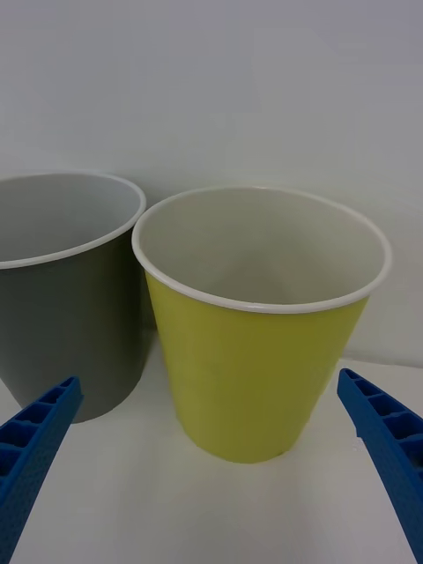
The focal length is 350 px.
Input: Of point column 14, row 291 and point column 120, row 448, which is a longer way from the camera?
Output: point column 120, row 448
Input: please estimate depth for point column 300, row 316
Answer in inches.
Output: 8.3
Input: Camera-to-point column 28, row 171 range in inches?
Output: 16.3
Input: Calculate the distance from point column 28, row 171 to point column 120, row 448. Answer in inches.
Output: 13.3
Input: How far do you reckon point column 14, row 291 is from point column 253, row 139 in inches?
Output: 10.2
